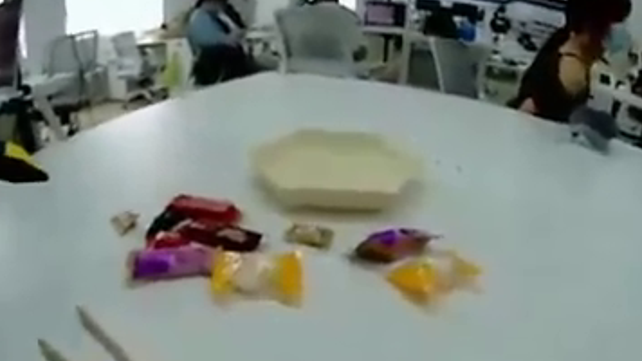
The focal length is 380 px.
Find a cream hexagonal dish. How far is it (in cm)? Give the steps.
Location: (345, 170)
Edges: (252, 166), (420, 174)
Apparent span = sqrt((420 - 252)^2 + (174 - 166)^2) = 168 px
True span: about 21.0 cm
Distance from the camera = focal length * true span / apparent span = 380 * 21.0 / 168 = 47.5 cm
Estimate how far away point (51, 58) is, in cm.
216.1
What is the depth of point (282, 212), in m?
0.407
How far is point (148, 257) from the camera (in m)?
0.298
